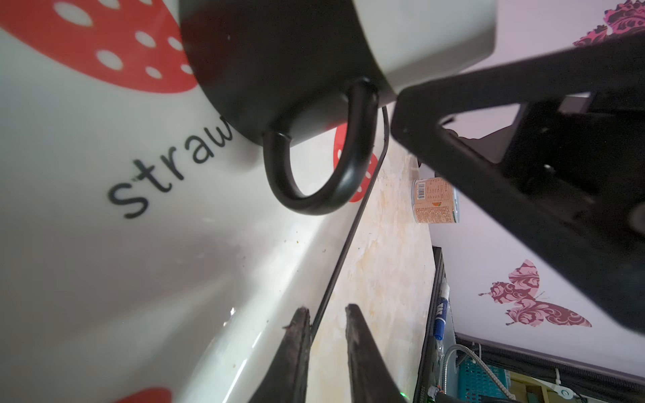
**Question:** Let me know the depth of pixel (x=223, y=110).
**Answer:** 10.0cm

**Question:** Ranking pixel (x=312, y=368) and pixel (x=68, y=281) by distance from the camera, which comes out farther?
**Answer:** pixel (x=312, y=368)

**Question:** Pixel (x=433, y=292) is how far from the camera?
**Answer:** 46.5cm

